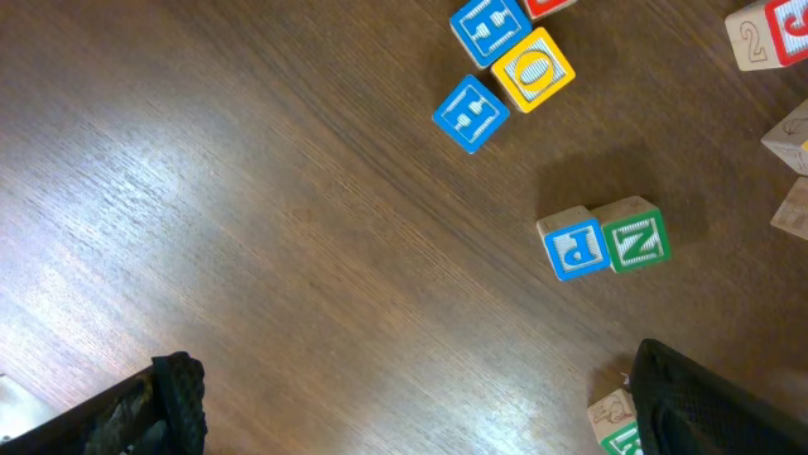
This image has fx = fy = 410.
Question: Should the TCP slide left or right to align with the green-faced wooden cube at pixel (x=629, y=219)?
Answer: right

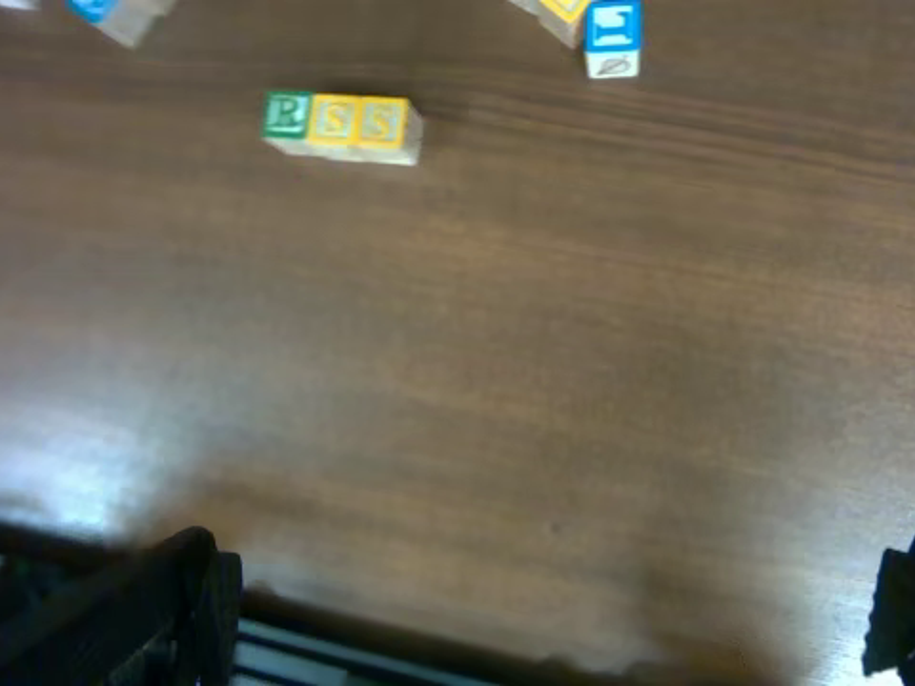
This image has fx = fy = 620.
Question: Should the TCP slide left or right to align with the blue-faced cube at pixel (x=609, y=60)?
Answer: right

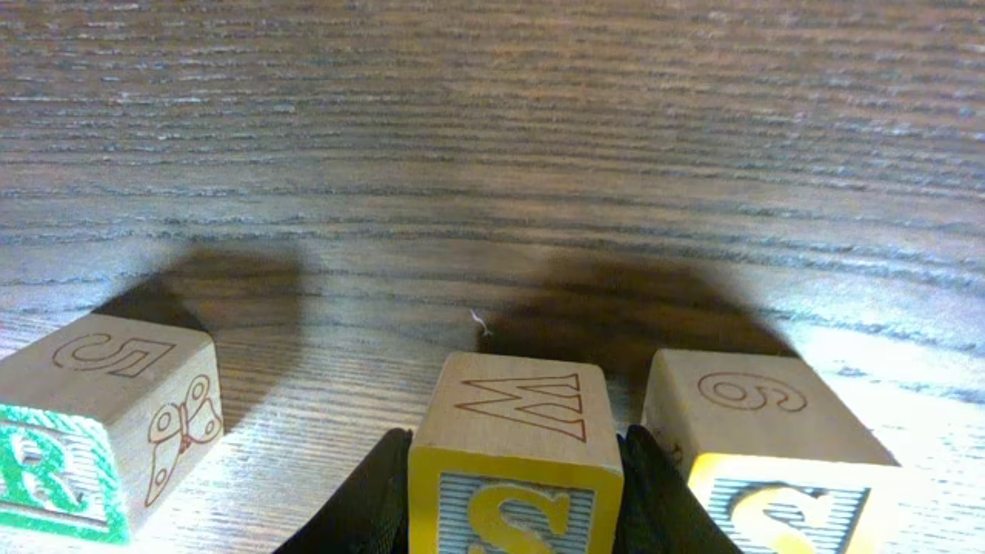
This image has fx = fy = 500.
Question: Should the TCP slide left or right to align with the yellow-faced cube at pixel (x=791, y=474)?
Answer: right

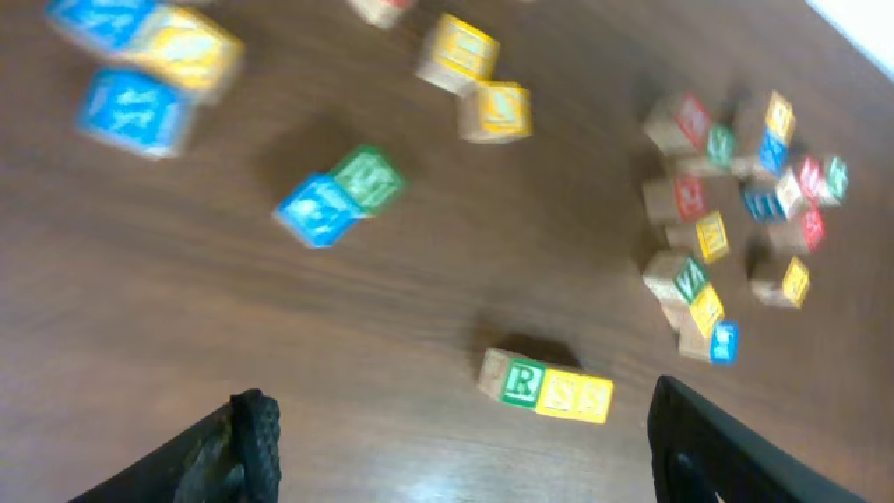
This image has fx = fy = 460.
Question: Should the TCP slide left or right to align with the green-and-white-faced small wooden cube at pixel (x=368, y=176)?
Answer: left

